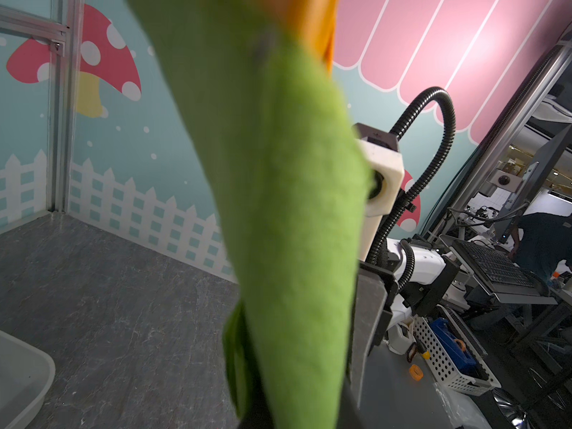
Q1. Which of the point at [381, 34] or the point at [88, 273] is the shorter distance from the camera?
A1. point at [381, 34]

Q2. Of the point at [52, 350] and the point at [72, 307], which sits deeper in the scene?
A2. point at [72, 307]

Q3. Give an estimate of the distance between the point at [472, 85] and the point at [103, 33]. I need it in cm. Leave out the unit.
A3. 86.0

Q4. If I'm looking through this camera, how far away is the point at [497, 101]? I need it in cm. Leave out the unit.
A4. 52.9

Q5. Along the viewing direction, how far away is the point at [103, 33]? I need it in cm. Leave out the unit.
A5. 56.9

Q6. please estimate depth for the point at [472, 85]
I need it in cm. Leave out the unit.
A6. 52.2

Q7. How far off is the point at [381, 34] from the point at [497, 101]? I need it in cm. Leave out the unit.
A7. 32.0

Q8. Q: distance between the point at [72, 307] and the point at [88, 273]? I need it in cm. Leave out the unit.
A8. 9.0

